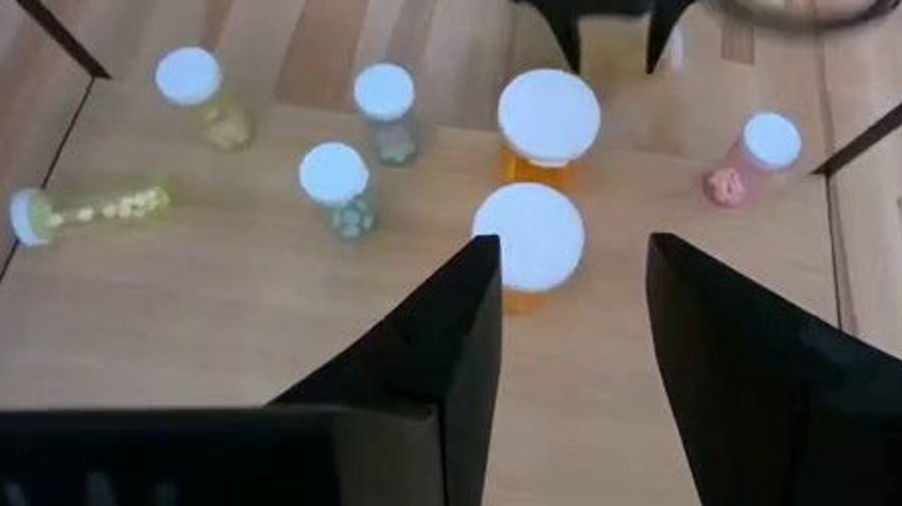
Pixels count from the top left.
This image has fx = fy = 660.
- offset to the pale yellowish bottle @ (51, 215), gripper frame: Left by 9.4 in, down by 3.1 in, forward by 7.3 in
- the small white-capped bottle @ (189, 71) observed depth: 11.3 in
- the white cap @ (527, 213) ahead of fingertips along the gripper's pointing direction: 5.7 in
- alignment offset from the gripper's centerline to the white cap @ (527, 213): Left by 0.4 in, down by 2.3 in
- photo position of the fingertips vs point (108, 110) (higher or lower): Lower
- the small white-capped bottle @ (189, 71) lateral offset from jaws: Left by 6.2 in
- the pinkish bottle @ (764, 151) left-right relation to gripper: Right
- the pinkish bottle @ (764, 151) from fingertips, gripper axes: Right by 3.8 in, down by 1.8 in, forward by 7.1 in
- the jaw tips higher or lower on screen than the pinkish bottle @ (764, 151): Lower
